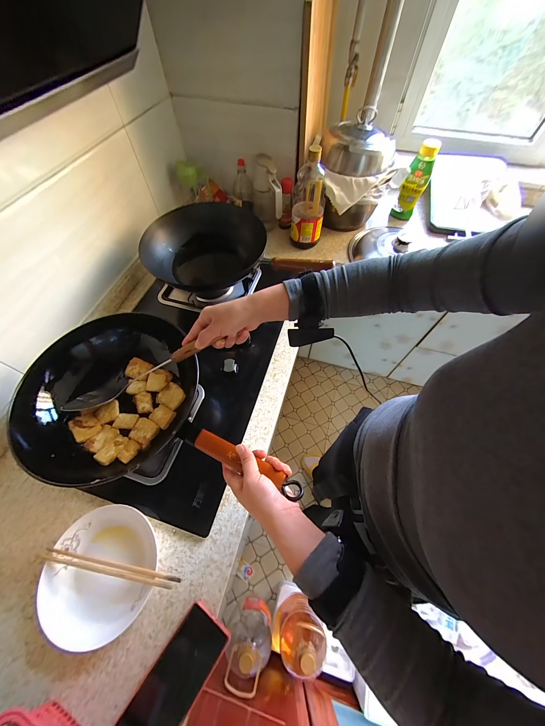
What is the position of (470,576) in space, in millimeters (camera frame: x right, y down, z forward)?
(144, 156, 183)

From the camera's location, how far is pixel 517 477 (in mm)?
170

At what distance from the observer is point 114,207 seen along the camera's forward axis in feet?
2.192

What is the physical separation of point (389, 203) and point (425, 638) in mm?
1064

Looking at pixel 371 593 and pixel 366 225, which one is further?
pixel 366 225

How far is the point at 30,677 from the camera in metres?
0.366

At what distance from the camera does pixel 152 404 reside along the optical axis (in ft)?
1.661

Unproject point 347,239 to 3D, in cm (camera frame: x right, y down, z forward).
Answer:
(26.1, -43.0, 86.9)

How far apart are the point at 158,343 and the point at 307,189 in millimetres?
616

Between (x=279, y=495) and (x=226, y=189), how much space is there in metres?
1.010

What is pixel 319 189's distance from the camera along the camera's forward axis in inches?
27.90

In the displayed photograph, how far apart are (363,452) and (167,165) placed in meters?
0.960

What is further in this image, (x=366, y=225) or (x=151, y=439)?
(x=366, y=225)

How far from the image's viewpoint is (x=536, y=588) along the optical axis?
0.148 meters

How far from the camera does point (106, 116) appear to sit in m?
0.586

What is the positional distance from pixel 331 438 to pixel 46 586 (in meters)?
1.106

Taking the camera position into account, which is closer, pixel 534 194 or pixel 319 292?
pixel 319 292

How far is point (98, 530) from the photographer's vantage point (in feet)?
1.473

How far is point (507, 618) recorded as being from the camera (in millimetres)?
161

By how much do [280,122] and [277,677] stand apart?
1.736 meters

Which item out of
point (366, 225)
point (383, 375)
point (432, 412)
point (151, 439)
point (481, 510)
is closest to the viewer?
point (481, 510)

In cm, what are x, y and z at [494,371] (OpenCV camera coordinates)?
(18.3, 0.7, 20.6)

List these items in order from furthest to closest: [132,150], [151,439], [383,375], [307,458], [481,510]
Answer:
[383,375]
[307,458]
[132,150]
[151,439]
[481,510]
